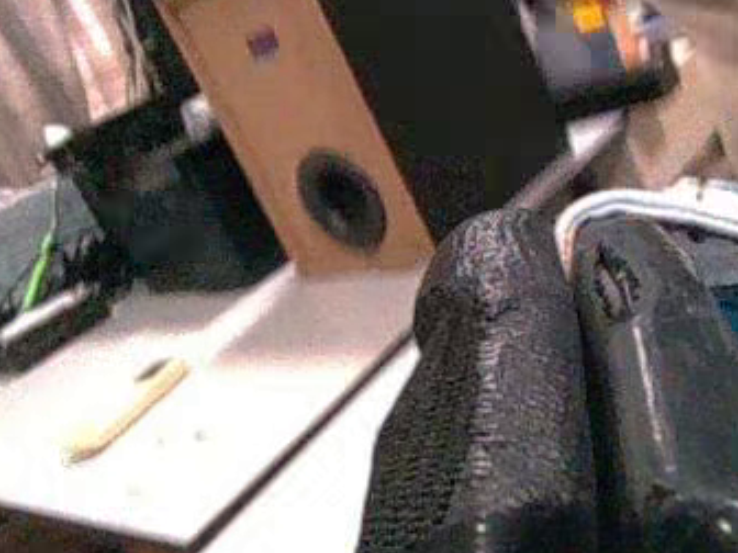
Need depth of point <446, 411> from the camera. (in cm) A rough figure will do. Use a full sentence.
Relative to the camera, point <446, 411> sits at a depth of 6 cm.
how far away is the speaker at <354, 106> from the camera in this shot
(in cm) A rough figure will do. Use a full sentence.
The speaker at <354, 106> appears at a camera distance of 83 cm.
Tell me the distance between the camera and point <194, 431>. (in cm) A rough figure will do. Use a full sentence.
The photo places point <194, 431> at a depth of 79 cm.
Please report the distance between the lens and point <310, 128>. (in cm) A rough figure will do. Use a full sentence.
Looking through the camera, point <310, 128> is about 88 cm away.
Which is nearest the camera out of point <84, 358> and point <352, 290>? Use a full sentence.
Comparing point <84, 358> with point <352, 290>, the nearer to the camera is point <352, 290>.
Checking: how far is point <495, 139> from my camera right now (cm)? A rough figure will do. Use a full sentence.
Along the camera's viewing axis, point <495, 139> is 91 cm out.
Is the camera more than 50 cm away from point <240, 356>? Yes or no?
Yes.
